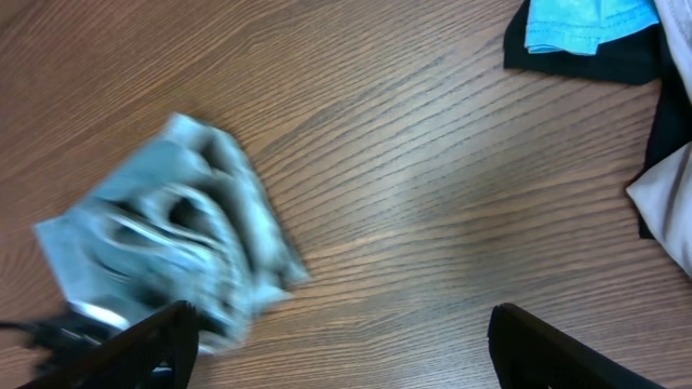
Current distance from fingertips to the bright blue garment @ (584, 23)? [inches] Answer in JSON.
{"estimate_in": 9.9}
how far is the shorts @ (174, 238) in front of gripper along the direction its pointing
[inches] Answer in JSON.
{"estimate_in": 8.1}
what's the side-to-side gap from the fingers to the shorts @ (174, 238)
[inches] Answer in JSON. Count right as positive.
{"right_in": -6.2}
